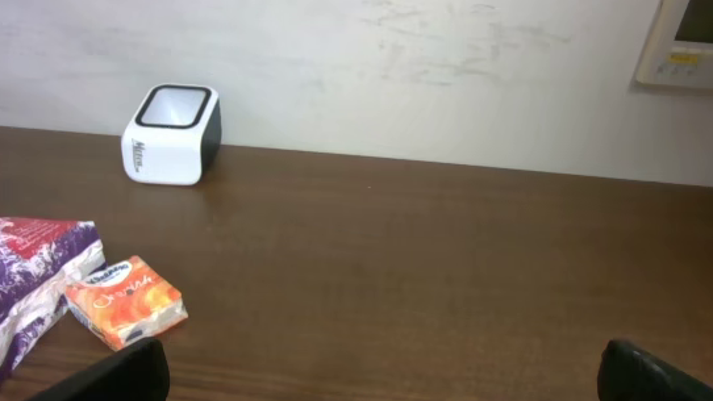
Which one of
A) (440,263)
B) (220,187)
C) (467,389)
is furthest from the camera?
(220,187)

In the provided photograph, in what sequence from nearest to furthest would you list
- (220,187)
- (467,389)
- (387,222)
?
(467,389)
(387,222)
(220,187)

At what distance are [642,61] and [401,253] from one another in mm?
414

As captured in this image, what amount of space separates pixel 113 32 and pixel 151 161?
0.210 m

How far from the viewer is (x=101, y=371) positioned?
0.078m

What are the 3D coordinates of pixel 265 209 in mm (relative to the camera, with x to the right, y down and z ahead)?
(-101, 10, 480)

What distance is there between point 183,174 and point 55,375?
26.9cm

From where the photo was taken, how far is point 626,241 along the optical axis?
46.1cm

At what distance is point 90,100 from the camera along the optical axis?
62.6 cm

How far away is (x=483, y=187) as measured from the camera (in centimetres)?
56.0

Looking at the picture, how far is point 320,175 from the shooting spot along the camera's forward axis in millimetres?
566

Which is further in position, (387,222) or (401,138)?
(401,138)

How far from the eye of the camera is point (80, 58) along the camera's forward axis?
23.58 inches

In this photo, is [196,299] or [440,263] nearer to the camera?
[196,299]

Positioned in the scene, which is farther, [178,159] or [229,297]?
[178,159]

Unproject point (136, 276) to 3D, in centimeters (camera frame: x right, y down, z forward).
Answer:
(-16.5, 5.8, 32.7)

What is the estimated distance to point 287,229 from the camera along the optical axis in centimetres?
44.9

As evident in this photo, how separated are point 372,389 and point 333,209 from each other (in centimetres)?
23.9

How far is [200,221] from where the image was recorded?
0.454 m

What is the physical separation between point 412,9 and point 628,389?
53.1cm

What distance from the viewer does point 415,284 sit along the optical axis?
37.8 cm

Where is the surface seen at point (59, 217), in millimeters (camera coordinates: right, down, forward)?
(-301, 18, 445)

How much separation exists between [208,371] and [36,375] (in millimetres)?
108
